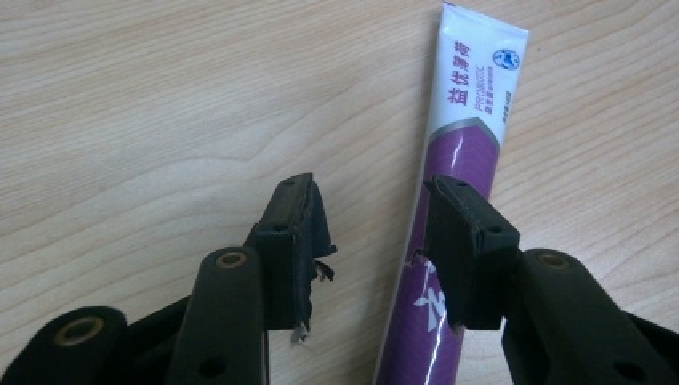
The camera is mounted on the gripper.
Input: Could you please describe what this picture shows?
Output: A black two-fingered gripper with worn fingertips is open above a light wood-grain surface, with a purple and white tube lying beneath its right finger.
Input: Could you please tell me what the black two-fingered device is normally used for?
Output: Gripping and picking up objects.
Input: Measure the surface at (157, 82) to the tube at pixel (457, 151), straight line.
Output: 14.2 centimeters
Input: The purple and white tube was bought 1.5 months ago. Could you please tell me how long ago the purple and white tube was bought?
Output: The purple and white tube was bought 1.5 months ago.
